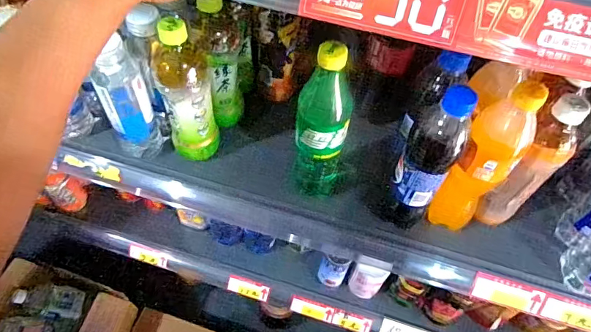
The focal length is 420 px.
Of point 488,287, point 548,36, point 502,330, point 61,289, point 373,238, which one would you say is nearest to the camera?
point 548,36

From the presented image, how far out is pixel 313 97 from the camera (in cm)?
46.2

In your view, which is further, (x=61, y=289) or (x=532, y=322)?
(x=61, y=289)

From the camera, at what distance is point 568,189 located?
0.60m

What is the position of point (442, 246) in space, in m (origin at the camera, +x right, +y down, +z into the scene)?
(0.250, 0.138, 0.714)

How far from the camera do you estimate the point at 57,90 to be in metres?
0.27

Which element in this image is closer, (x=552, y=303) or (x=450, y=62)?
(x=450, y=62)

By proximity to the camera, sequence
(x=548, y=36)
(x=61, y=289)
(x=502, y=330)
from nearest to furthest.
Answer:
(x=548, y=36) → (x=502, y=330) → (x=61, y=289)

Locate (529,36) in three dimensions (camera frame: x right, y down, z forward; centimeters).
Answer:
(14.7, -8.1, 26.3)

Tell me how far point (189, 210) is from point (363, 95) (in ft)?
1.49

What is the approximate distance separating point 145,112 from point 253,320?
829 mm

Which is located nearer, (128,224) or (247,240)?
(247,240)

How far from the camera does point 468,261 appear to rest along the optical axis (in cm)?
68.9

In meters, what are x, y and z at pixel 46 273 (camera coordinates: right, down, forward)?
(-0.600, 0.258, 1.011)

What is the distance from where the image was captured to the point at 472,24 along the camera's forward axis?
0.875 ft

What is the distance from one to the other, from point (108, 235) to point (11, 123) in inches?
35.11

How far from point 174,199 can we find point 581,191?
71.3 cm

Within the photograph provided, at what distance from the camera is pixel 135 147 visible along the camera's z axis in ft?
2.10

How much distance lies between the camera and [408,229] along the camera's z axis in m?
0.73

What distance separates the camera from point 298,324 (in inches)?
47.31

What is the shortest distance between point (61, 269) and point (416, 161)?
3.078 feet

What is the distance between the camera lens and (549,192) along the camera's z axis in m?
0.62

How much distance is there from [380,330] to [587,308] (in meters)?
0.39
